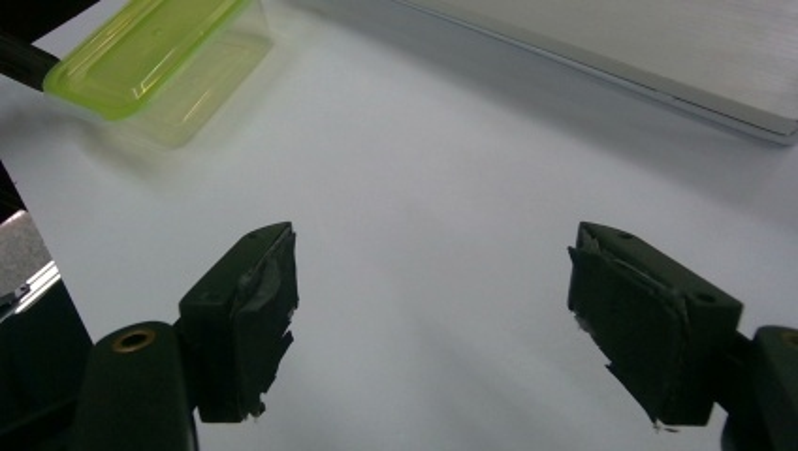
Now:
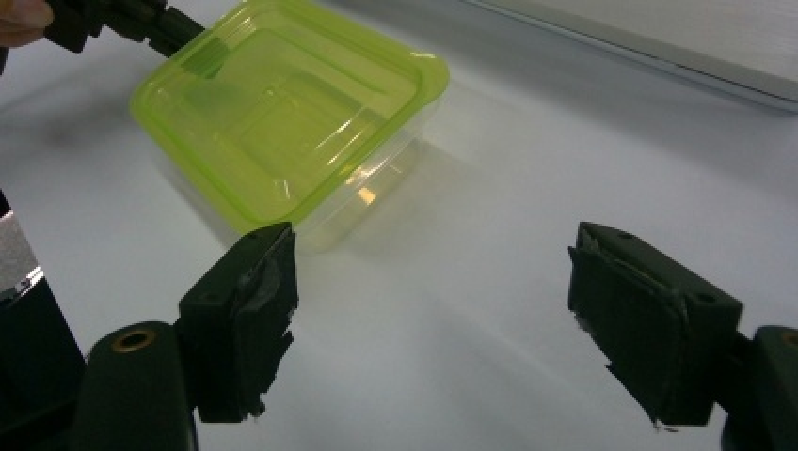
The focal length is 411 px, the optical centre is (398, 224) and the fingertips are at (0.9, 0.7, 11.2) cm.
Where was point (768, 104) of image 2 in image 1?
[761, 137]
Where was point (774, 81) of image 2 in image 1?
[766, 116]
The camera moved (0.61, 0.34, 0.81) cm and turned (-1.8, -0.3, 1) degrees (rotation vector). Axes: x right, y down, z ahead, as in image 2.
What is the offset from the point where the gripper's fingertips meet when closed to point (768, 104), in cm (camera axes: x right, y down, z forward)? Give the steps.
In image 1: (761, 137)
Lens distortion: small
Without the rotation = (761, 137) rotated by (1.8, 0.3, -1) degrees = (766, 117)
Shift in y = 117 - 104 = 13 px
Pixels from centre = 117 - 224 = -107 px
Depth = (focal length * move down - pixels from centre * move ahead) / shift = (411 * 0.34 - (-107) * 0.81) / 13 = (139.74 - (-86.67)) / 13 = 226.41 / 13 = 17.4 cm
Right of the camera ~ 15.8 cm
Down from the camera ~ -5.2 cm
From the fingertips = (right, down, depth) - fingertips = (15.8, -5.2, 17.4) - (0.9, 0.7, 11.2) = (14.9, -5.9, 6.2) cm
Between the fingers? no
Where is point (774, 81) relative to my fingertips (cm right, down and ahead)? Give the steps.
In image 1: (766, 116)
Lens distortion: small
Without the rotation = (766, 116) rotated by (1.8, 0.3, -1) degrees = (771, 95)
Shift in y = 95 - 81 = 14 px
Pixels from centre = 95 - 224 = -129 px
Depth = (focal length * move down - pixels from centre * move ahead) / shift = (411 * 0.34 - (-129) * 0.81) / 14 = (139.74 - (-104.49)) / 14 = 244.23 / 14 = 17.4 cm
Right of the camera ~ 16.1 cm
Down from the camera ~ -6.1 cm
From the fingertips = (right, down, depth) - fingertips = (16.1, -6.1, 17.4) - (0.9, 0.7, 11.2) = (15.2, -6.8, 6.2) cm
Between the fingers? no
